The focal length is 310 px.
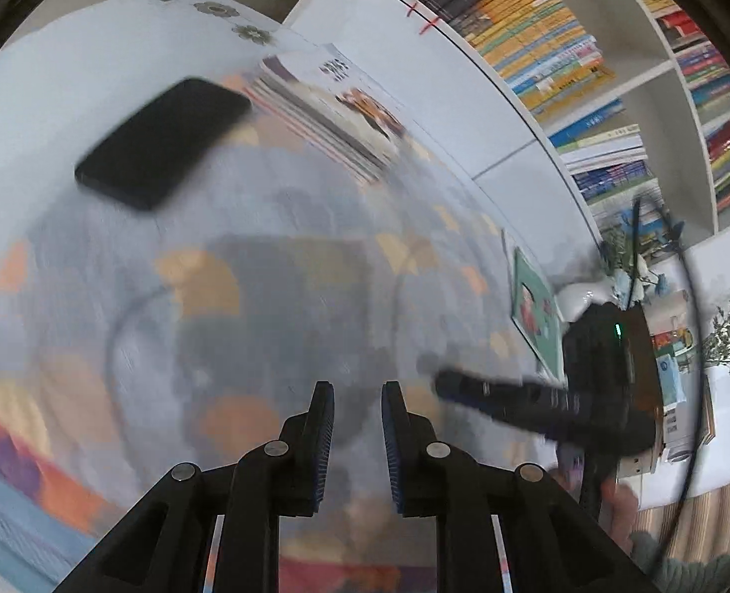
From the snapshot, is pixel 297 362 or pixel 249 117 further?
pixel 249 117

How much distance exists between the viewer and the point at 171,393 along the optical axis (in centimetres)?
12.2

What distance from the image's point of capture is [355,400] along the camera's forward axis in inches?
7.52

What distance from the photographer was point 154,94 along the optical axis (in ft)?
0.523

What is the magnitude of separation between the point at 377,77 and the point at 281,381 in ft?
1.759

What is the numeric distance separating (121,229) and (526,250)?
2.412 feet

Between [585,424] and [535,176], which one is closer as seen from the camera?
[585,424]

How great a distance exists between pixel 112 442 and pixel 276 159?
223 millimetres

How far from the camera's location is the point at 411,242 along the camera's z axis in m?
0.300

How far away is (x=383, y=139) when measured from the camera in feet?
0.936

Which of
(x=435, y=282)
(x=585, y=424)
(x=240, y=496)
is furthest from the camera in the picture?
(x=435, y=282)

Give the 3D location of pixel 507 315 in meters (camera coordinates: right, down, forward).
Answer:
(0.202, 0.025, 0.402)

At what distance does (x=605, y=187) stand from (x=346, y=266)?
689 mm

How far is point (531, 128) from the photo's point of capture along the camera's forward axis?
0.455 m

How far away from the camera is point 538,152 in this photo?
48.8 centimetres

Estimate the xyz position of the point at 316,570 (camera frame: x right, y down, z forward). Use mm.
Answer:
(-27, 160, 125)

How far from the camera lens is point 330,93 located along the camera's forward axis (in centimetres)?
26.1

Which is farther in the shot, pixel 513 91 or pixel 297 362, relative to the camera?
pixel 513 91

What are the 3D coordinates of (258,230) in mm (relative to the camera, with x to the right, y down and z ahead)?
(-69, -43, 190)

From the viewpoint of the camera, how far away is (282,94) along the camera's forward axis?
237mm

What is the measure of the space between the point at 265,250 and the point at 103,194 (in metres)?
0.114

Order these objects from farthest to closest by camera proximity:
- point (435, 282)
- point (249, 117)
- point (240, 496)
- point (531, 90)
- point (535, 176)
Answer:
point (535, 176)
point (531, 90)
point (435, 282)
point (249, 117)
point (240, 496)

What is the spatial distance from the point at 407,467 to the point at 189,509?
0.190 feet
